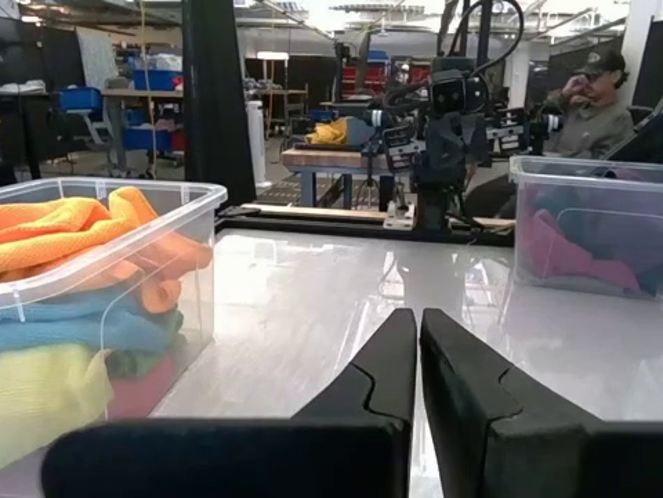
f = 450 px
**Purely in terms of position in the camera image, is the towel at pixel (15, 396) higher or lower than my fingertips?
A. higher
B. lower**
B

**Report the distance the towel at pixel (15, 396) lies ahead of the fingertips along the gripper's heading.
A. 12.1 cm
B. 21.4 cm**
A

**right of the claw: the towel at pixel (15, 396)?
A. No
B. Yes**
A

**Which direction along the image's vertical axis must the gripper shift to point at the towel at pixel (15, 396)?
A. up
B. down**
B

